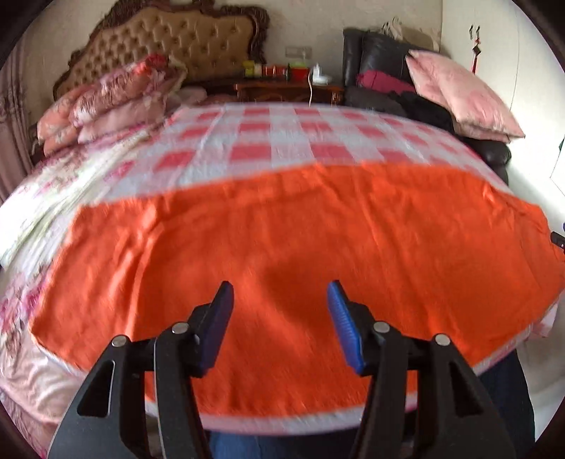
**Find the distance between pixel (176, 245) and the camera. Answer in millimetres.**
161 millimetres.

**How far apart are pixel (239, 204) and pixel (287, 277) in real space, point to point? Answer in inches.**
3.4 inches.

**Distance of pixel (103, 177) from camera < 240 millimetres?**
No.

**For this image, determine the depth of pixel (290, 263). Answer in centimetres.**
15.8 centimetres.

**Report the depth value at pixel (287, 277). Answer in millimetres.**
149 millimetres.

